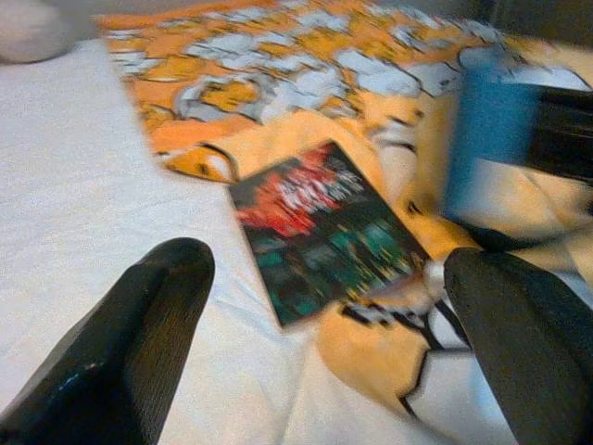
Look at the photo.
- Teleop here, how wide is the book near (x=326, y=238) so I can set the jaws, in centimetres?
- About 13.7 centimeters across.
